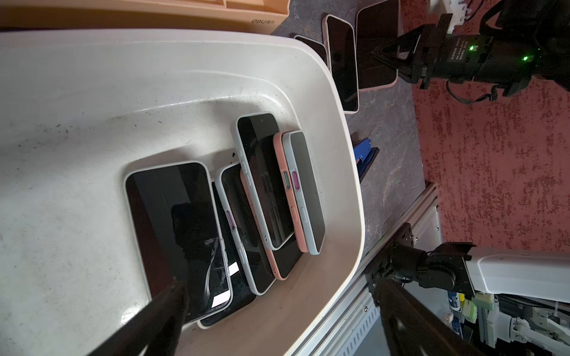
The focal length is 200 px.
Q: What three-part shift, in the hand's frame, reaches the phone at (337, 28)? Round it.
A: right: 0.10 metres, then up: 0.15 metres, then forward: 0.36 metres
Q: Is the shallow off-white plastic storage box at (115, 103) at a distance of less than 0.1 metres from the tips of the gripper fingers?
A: no
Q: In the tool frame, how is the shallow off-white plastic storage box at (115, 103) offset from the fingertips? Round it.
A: left: 0.15 metres, then up: 0.06 metres, then forward: 0.12 metres
